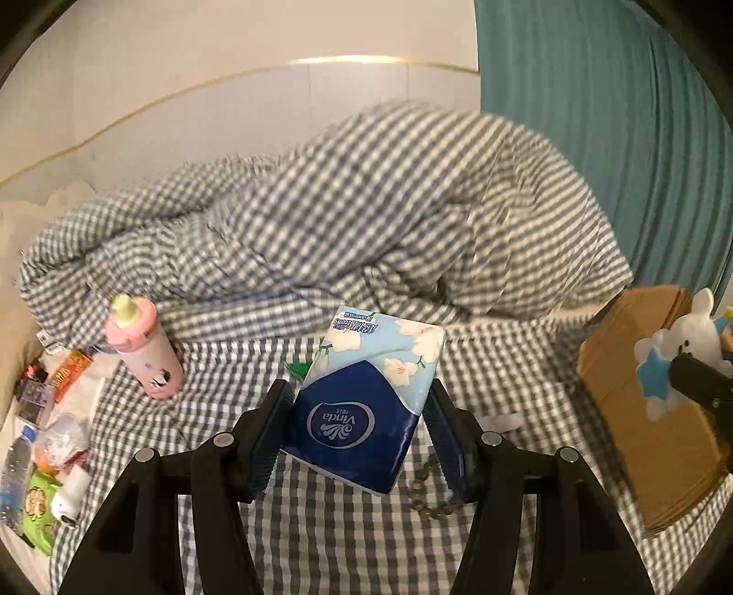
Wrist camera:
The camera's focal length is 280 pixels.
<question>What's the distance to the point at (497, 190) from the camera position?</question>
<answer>37.2 centimeters.</answer>
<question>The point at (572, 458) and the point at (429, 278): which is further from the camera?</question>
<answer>The point at (429, 278).</answer>
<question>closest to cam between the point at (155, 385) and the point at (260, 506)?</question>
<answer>The point at (260, 506).</answer>
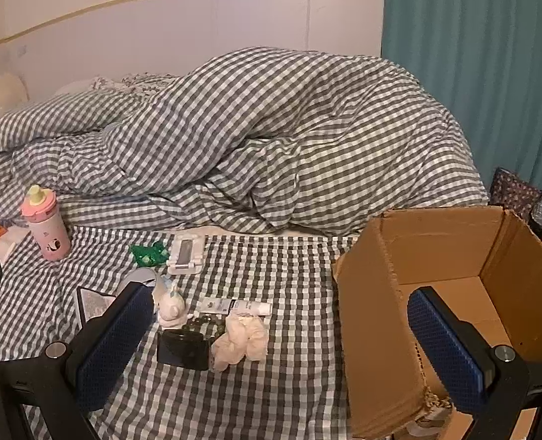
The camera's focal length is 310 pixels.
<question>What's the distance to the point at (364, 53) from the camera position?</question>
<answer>116.1 centimeters.</answer>
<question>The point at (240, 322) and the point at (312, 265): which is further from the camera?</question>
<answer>The point at (312, 265).</answer>
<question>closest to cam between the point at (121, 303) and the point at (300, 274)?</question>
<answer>The point at (121, 303).</answer>
